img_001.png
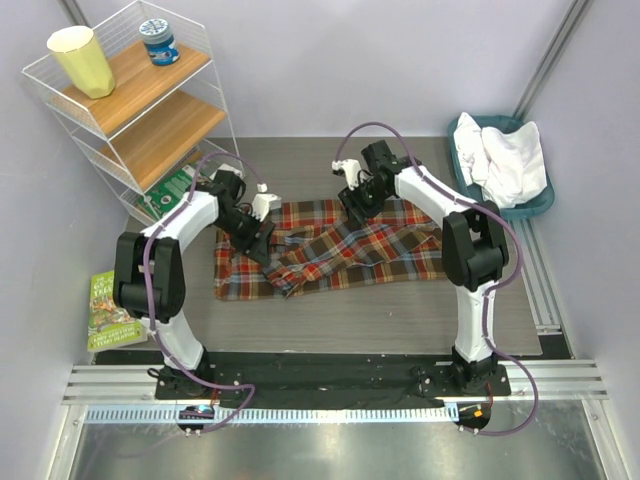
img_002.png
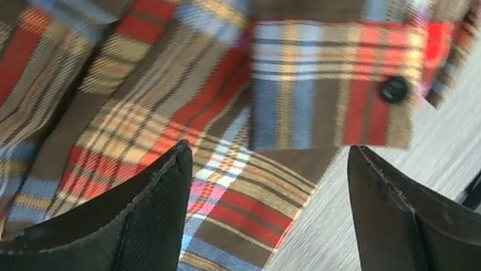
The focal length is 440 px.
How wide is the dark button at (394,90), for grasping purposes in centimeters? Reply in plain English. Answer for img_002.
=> The width of the dark button at (394,90) is 1.2 centimetres.
